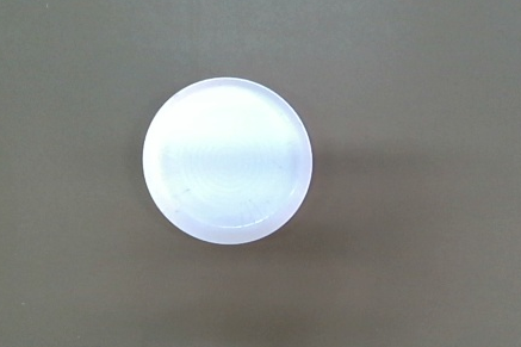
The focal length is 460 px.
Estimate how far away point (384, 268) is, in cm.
55.3
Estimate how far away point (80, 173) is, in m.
0.522
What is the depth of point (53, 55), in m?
0.489
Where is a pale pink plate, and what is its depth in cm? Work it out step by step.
Position in the image: (228, 159)
Edges: (142, 160), (312, 160)
Size in the image = 312 - 142 = 170 px
Actual size: about 18.5 cm
Depth = focal length * actual size / size in the image = 460 * 18.5 / 170 = 50.1 cm
